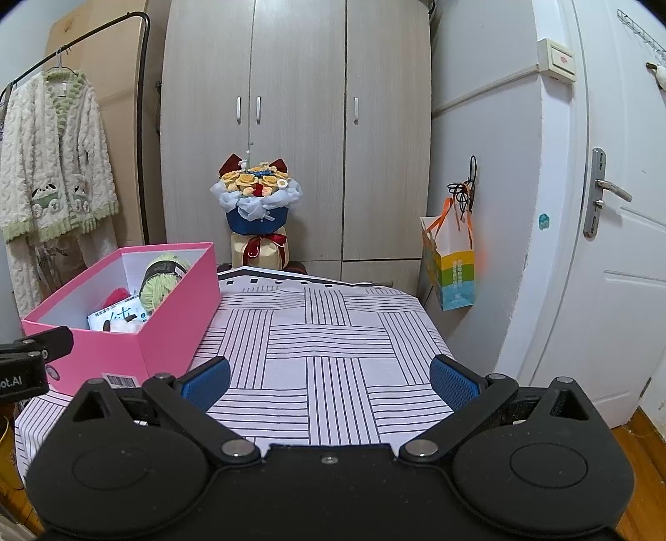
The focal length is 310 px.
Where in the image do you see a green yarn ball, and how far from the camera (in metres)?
[160,281], 0.386 metres

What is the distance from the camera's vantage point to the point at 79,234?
2.974 feet

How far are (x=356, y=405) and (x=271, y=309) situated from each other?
0.839ft

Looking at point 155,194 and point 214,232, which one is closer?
point 214,232

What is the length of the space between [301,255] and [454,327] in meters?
0.644

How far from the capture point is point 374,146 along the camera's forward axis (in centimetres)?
108.5

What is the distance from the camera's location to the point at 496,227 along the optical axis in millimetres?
729

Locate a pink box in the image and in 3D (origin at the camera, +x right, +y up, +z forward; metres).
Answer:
(166, 328), at (-0.185, -0.045, 0.318)

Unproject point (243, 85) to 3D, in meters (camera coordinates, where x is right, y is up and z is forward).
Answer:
(-0.312, 0.746, 0.931)

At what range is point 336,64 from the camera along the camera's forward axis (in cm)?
93.5

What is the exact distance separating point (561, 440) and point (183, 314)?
1.313 feet

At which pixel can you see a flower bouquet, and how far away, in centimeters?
(256, 195), 85.4 centimeters

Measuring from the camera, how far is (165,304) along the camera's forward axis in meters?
0.317

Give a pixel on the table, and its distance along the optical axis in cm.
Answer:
(333, 341), 45.8 cm

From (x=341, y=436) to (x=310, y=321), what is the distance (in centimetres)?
23.2

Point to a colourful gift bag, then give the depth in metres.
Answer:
[451,266], 0.809 metres

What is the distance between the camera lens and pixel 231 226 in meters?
0.916

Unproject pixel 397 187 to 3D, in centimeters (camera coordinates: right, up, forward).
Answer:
(27.1, 40.2, 115.9)

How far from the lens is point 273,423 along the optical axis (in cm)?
30.9

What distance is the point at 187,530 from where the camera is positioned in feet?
0.112

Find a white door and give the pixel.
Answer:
(615, 207)

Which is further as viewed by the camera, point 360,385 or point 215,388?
point 360,385

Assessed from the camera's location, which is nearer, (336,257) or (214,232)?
(214,232)
